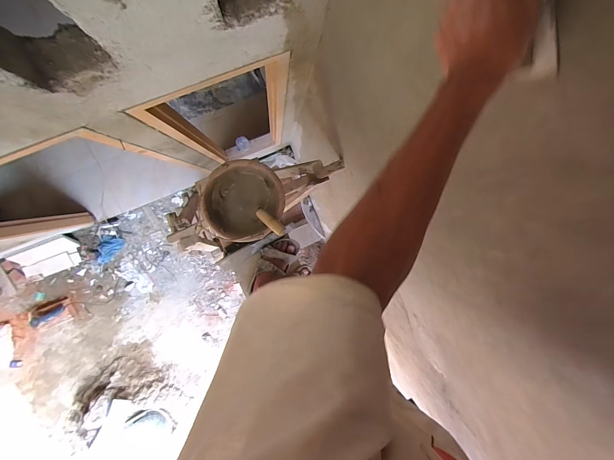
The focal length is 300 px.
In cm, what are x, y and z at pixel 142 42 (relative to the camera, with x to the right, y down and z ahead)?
(-33.3, -38.1, 61.8)

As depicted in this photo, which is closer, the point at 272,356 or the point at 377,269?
the point at 272,356

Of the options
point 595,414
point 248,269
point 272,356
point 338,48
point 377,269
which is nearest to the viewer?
point 272,356

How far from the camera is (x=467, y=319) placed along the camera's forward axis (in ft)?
2.229

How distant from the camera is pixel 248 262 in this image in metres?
1.137

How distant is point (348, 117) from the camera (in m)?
0.974

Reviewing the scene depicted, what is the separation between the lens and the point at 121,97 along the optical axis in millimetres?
786

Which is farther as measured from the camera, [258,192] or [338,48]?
[258,192]

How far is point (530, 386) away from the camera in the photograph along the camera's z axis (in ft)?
1.788

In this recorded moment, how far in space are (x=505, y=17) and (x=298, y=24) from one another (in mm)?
668

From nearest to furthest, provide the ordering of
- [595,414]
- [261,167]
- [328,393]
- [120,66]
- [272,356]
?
[328,393] → [272,356] → [595,414] → [120,66] → [261,167]

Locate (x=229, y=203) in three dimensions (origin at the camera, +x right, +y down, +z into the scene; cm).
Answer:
(-25.8, -8.8, 101.8)

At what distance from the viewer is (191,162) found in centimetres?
204.8

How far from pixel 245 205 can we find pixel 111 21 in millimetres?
591

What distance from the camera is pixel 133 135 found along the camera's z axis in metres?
1.129

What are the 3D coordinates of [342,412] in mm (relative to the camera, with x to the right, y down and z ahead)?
(19, 99, 164)

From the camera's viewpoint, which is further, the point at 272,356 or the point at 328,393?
the point at 272,356

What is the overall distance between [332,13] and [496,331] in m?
0.797

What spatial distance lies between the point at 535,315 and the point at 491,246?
0.113 m

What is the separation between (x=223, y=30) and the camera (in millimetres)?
673

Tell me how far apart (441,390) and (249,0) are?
1.334 metres

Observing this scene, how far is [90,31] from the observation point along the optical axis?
528mm

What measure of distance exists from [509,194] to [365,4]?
44.6 cm
